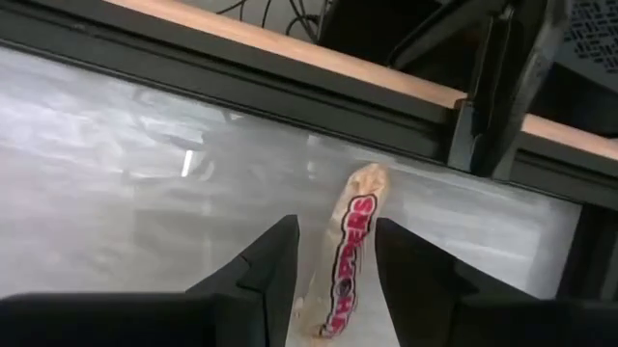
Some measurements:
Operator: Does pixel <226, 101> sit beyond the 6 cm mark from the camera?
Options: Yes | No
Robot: Yes
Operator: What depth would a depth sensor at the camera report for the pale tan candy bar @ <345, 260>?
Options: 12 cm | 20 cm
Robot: 12 cm
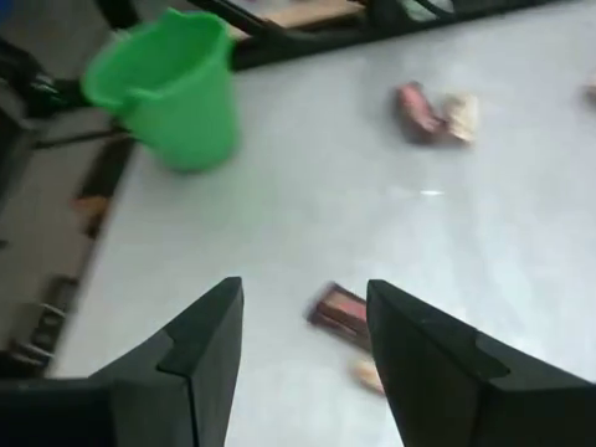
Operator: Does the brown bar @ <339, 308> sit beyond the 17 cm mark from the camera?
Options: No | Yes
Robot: Yes
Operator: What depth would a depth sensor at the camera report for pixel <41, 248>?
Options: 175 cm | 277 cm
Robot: 175 cm
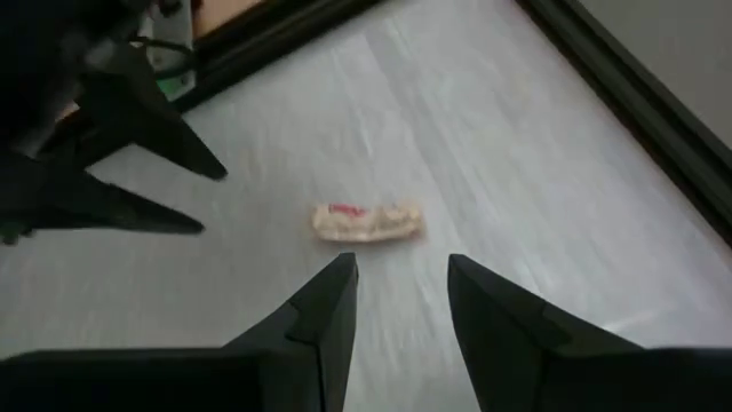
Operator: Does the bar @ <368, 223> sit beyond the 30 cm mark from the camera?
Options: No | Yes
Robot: No
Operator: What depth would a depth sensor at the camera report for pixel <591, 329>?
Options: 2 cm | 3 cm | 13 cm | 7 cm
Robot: 7 cm
